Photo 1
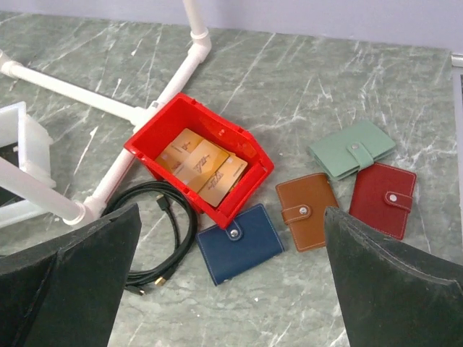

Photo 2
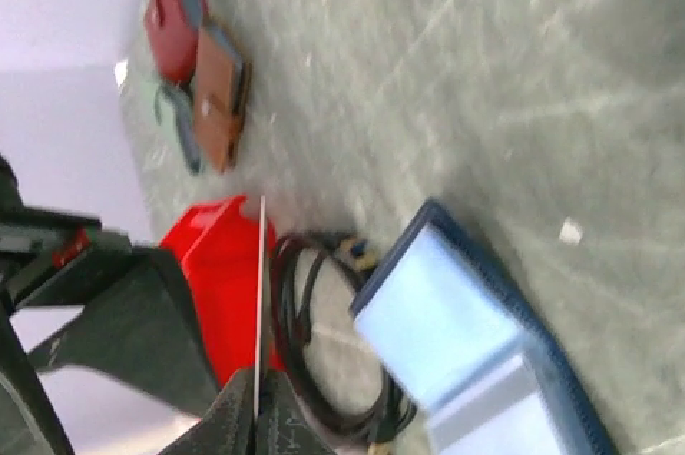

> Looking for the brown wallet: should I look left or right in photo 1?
right
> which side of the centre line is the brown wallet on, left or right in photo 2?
left
